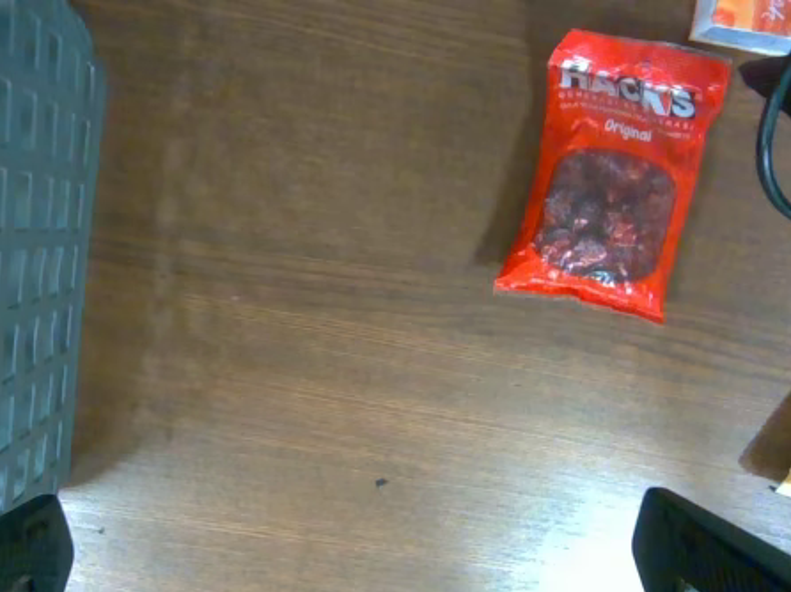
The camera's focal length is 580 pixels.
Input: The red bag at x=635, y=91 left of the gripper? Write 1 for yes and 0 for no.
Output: 0
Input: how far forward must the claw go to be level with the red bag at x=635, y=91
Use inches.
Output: 11.9 in
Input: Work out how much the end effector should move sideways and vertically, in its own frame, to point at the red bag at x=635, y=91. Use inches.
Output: 6.7 in to the right, 1.7 in up
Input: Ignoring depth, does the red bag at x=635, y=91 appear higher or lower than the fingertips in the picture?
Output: higher
